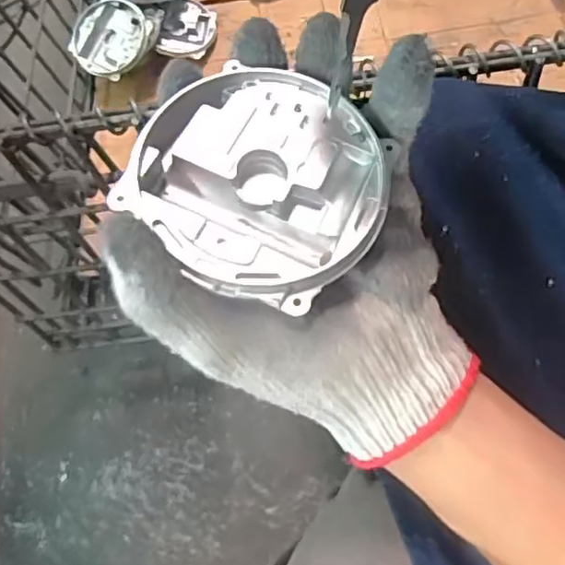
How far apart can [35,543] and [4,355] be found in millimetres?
230

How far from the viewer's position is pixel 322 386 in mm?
261

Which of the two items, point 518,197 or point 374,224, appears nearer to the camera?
point 374,224

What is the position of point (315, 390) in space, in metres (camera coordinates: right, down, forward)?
(0.014, 0.038, 0.261)

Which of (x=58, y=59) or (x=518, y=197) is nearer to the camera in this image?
(x=518, y=197)

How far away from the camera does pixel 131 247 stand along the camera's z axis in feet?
0.759

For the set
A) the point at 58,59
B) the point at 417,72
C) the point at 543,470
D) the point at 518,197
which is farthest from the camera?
the point at 58,59

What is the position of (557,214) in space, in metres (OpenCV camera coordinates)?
(0.162, -0.041, 0.359)

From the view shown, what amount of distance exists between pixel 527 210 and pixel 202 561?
61.7 cm

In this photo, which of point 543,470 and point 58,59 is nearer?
point 543,470

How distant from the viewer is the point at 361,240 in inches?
10.24

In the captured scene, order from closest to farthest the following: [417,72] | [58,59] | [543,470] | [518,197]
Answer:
[417,72], [543,470], [518,197], [58,59]

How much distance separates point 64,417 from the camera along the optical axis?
2.944ft

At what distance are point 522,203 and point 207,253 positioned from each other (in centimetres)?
21.0

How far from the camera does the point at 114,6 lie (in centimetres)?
83.6

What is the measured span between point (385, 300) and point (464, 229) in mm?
135

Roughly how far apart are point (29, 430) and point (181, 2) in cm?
60.8

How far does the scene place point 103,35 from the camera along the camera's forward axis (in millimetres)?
844

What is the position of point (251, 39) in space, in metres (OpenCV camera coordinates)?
(-0.015, -0.116, 0.283)

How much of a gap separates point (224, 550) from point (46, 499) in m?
0.224

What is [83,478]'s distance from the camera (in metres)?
0.871

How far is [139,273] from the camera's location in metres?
0.234

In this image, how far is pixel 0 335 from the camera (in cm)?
93.0
